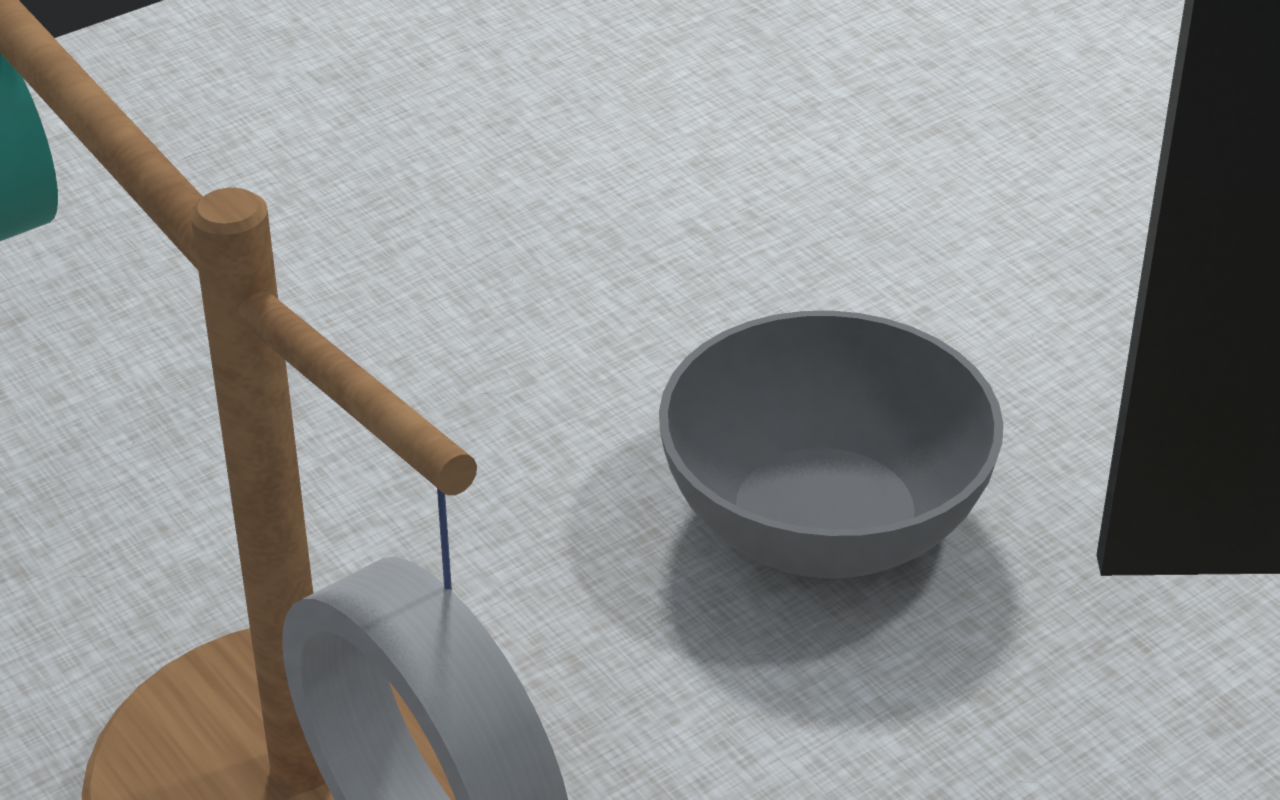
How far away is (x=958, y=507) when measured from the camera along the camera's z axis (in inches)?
31.98

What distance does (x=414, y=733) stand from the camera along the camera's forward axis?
778 millimetres

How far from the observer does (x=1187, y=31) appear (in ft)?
1.907

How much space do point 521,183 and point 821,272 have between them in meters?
0.131

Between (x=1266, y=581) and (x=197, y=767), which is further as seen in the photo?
(x=1266, y=581)

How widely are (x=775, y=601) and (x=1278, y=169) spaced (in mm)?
286

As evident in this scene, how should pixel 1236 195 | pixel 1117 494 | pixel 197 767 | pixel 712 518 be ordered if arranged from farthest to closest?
1. pixel 712 518
2. pixel 197 767
3. pixel 1117 494
4. pixel 1236 195

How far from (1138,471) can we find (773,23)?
1.595ft

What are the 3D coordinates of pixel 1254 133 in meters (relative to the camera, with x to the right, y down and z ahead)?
(0.145, -0.063, 0.598)

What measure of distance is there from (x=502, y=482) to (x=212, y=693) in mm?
142

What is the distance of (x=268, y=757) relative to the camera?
0.761 meters

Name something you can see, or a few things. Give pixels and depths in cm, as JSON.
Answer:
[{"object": "bowl", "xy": [830, 440], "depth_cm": 89.2}]

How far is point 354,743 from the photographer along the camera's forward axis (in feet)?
2.188

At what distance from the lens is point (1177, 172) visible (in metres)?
0.605

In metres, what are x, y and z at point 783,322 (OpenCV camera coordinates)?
(0.050, -0.027, 0.882)

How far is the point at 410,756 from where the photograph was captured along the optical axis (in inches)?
26.50

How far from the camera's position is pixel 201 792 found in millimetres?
760

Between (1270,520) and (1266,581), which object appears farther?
(1266,581)
